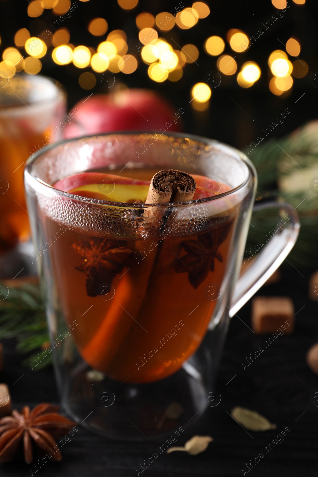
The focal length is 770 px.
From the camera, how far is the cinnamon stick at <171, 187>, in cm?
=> 26.0 cm
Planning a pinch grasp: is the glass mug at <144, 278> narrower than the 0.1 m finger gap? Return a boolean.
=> true
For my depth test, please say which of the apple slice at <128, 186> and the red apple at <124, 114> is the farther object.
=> the red apple
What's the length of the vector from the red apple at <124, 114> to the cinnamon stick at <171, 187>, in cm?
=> 24.8 cm
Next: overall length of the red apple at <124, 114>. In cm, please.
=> 7.9 cm
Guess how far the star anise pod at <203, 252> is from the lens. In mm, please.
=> 274 mm
